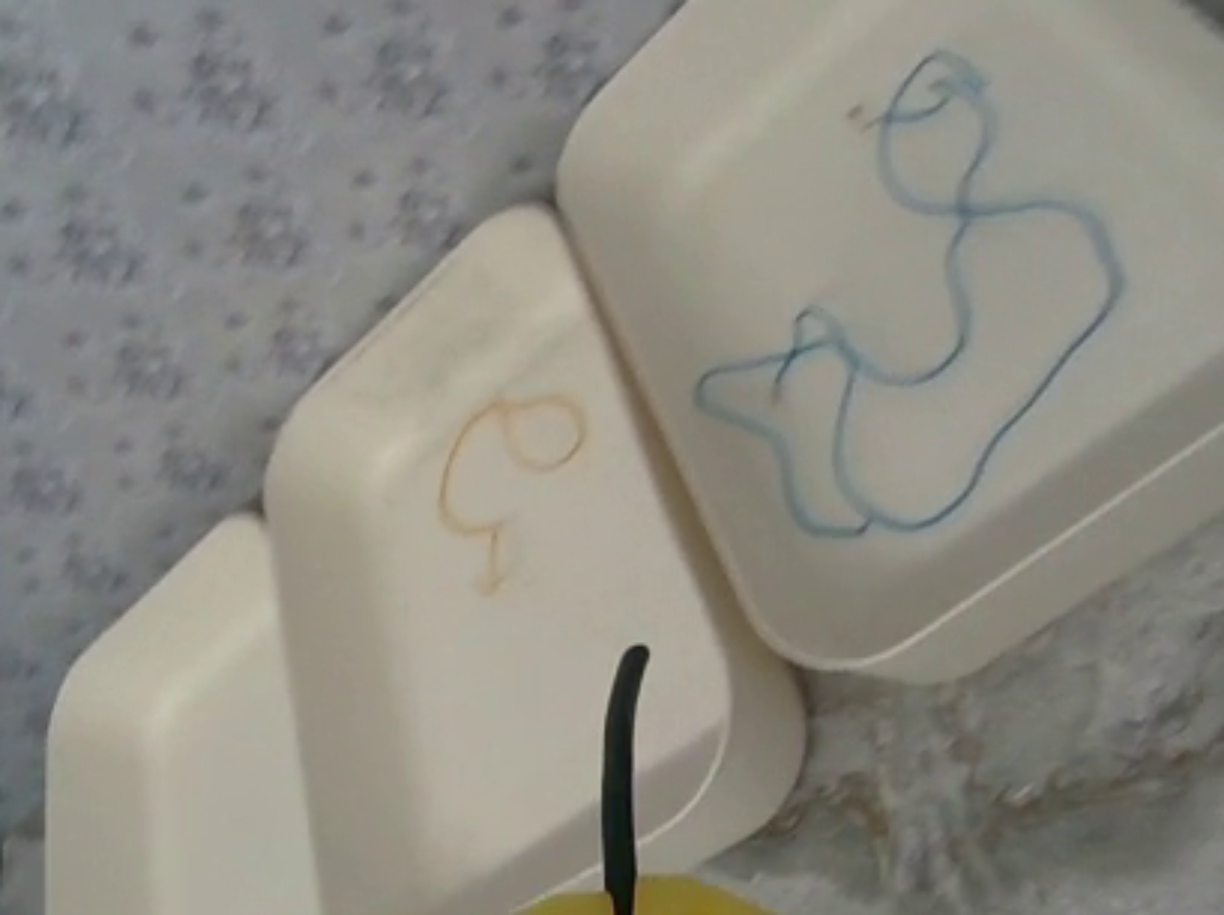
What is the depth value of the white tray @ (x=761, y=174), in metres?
0.620 metres
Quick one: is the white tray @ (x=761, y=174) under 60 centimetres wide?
yes
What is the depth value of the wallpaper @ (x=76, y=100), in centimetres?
54.3 centimetres
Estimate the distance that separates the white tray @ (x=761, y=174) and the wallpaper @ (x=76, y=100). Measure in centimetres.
33.9 centimetres
